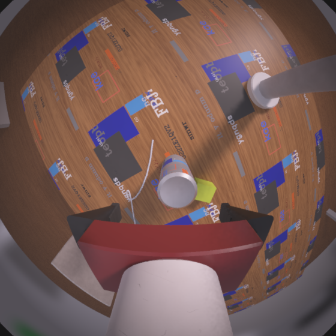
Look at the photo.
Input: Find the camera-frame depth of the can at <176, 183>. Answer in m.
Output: Estimated at 0.176 meters.
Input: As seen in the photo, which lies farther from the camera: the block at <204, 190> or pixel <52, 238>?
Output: Farther: pixel <52, 238>
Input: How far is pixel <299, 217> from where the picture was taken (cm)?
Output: It's about 35.5 centimeters away.
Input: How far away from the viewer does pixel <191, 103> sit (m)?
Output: Pixel <191, 103> sits about 0.272 meters away.
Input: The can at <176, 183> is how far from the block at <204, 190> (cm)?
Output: Close to 13.1 centimeters.
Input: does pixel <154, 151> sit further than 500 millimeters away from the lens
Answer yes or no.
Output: No.
